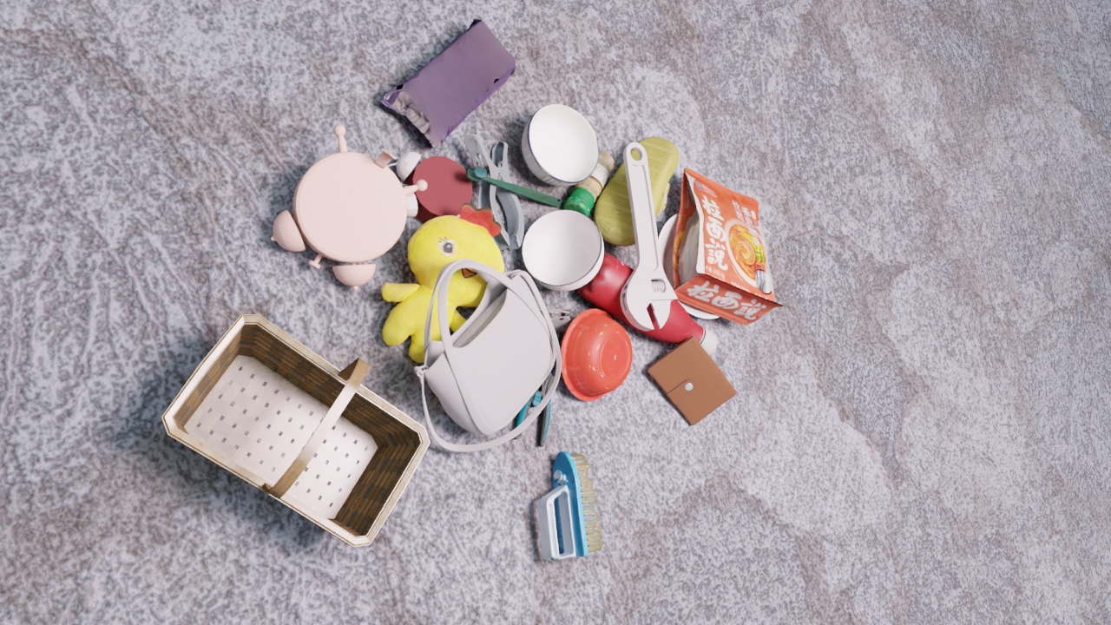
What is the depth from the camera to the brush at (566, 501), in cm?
104.6
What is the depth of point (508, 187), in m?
1.09
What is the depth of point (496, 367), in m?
0.92
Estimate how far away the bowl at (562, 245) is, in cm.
110.9
